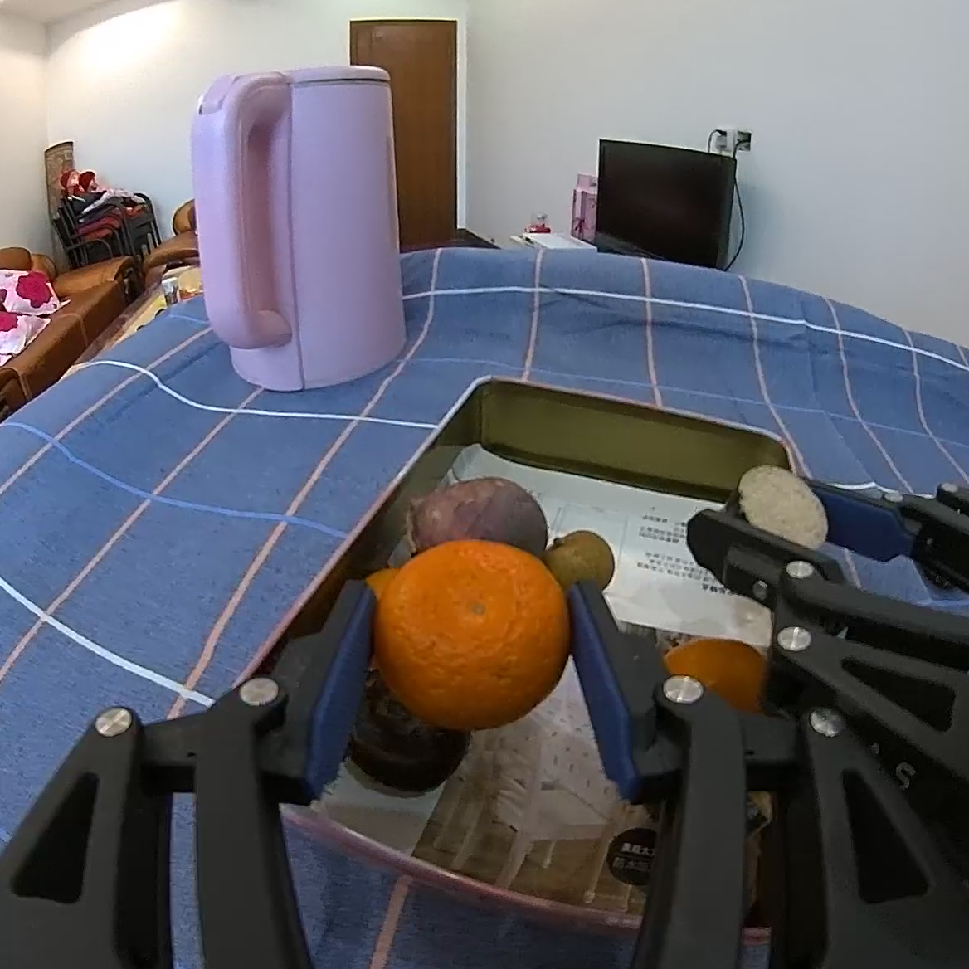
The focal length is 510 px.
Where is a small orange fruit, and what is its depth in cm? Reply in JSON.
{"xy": [473, 618], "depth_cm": 10.3}
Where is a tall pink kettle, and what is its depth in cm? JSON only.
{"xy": [288, 154], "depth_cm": 23.9}
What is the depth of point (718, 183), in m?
1.277
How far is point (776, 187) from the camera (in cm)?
120.8
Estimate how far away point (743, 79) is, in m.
1.133
